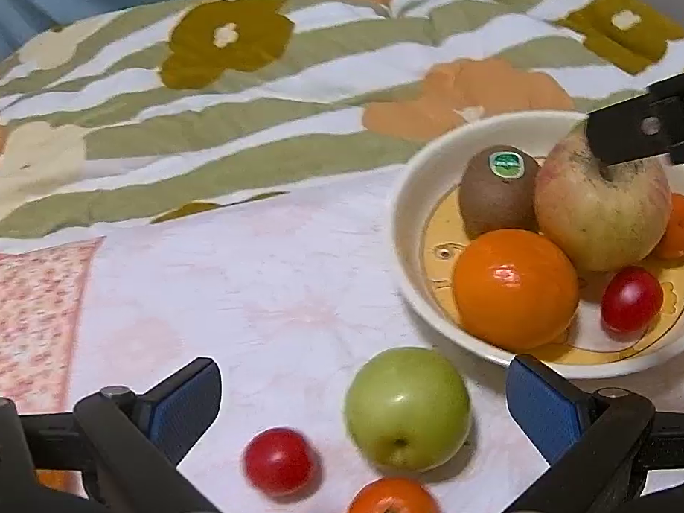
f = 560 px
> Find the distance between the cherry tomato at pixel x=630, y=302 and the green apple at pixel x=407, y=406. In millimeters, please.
126
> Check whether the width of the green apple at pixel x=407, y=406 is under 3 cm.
No
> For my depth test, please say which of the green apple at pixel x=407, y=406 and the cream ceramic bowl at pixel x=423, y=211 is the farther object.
cream ceramic bowl
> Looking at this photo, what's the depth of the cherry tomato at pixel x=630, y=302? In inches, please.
9.9
